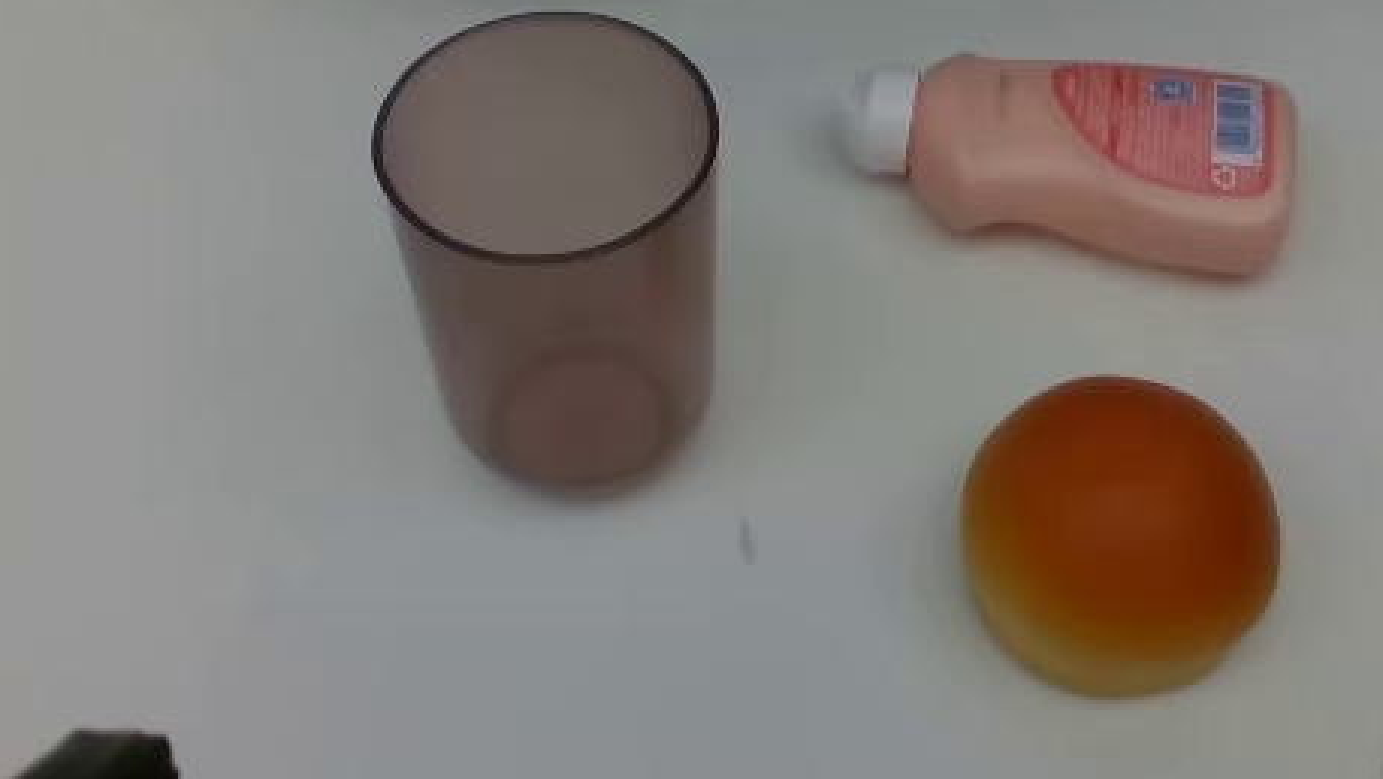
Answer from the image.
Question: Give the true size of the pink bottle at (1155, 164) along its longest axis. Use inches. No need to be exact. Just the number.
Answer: 4

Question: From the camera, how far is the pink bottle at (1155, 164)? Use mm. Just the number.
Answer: 448

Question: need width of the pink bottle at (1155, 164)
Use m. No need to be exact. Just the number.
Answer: 0.04

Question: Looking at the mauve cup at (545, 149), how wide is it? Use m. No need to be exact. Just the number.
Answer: 0.06

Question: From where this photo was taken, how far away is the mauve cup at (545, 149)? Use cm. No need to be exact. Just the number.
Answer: 39

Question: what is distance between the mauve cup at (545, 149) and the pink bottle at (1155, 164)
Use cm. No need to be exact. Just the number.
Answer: 15

